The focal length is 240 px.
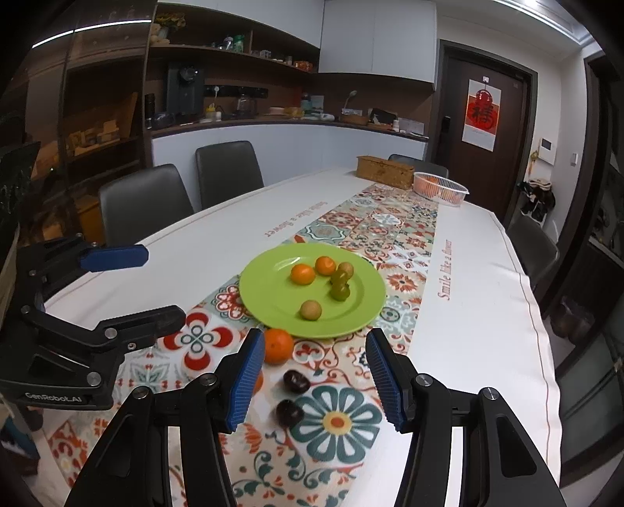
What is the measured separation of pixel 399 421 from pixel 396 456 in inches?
6.85

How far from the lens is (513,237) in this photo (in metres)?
0.63

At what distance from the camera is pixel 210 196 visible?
1022 millimetres

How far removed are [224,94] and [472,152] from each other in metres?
2.16

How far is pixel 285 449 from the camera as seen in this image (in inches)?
6.90

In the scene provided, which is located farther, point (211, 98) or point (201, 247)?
point (211, 98)

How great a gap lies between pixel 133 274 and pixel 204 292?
174mm

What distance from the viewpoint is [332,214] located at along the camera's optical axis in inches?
24.81

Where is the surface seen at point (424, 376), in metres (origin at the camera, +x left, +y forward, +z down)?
(-0.041, 0.078, 0.041)

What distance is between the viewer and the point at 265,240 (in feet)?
1.60

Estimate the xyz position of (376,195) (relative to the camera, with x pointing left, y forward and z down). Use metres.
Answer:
(-0.216, 0.816, -0.259)

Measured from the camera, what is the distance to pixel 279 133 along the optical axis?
4.596 feet

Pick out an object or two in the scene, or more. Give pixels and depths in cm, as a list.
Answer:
- counter (273, 125): 133.1 cm
- green plate (269, 312): 30.4 cm

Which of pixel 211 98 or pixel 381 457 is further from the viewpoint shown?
pixel 211 98

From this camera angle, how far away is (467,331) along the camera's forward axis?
0.31 m

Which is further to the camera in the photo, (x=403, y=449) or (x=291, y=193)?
(x=291, y=193)

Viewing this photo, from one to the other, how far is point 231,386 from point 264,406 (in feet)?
0.56

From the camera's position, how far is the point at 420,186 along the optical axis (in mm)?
886
